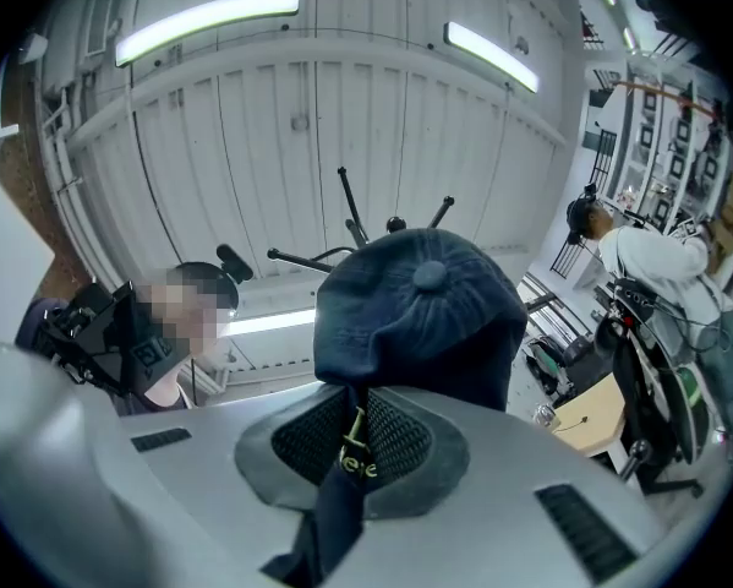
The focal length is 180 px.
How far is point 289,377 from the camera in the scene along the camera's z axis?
9.944 feet

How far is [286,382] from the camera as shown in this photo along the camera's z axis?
2981 mm

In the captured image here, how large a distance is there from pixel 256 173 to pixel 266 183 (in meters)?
0.113

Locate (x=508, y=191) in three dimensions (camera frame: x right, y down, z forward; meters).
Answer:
(1.838, -1.315, 1.889)

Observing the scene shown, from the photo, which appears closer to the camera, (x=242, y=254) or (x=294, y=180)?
(x=294, y=180)

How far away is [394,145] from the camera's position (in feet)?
4.409

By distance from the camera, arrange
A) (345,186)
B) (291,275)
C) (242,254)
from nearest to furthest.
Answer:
(345,186), (242,254), (291,275)

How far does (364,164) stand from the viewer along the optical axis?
1.402 metres

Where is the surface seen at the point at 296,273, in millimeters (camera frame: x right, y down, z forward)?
(-738, -215, 1878)

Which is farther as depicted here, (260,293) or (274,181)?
(260,293)

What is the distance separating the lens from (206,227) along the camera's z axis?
128.9 centimetres

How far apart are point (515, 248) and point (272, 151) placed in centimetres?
362.9

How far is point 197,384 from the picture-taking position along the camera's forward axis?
2115mm

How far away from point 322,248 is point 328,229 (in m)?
0.205

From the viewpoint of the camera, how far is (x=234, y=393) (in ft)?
8.733

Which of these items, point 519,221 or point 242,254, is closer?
point 242,254

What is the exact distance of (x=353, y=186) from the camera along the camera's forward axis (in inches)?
59.26

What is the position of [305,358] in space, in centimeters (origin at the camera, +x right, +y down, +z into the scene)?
(-106.7, 112.8, 304.4)

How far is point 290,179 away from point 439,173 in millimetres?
1412

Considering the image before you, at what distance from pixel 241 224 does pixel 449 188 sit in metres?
2.089

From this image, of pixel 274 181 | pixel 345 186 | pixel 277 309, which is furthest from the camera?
pixel 277 309

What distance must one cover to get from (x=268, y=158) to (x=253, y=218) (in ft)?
1.726

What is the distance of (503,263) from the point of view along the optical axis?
100.54 inches
